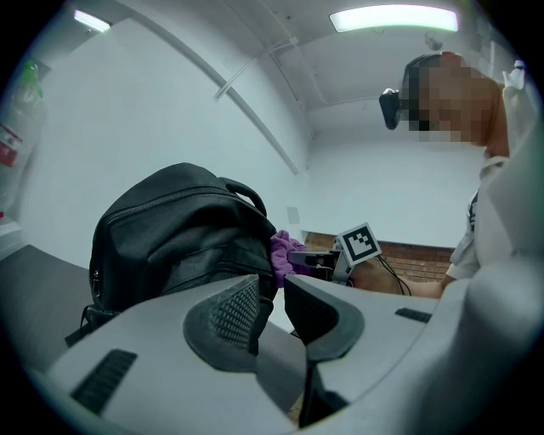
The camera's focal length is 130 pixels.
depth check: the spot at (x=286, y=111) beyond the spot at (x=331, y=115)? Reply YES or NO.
NO
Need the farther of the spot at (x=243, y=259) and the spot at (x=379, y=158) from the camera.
spot at (x=379, y=158)
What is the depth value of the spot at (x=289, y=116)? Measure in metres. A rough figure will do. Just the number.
1.4
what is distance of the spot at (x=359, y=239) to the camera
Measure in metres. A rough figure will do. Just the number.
0.2
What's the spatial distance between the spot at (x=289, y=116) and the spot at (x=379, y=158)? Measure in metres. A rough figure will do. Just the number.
1.3
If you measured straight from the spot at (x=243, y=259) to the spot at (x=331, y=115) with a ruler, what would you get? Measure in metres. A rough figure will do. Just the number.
2.3
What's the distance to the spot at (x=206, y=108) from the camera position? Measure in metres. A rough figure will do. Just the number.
0.7
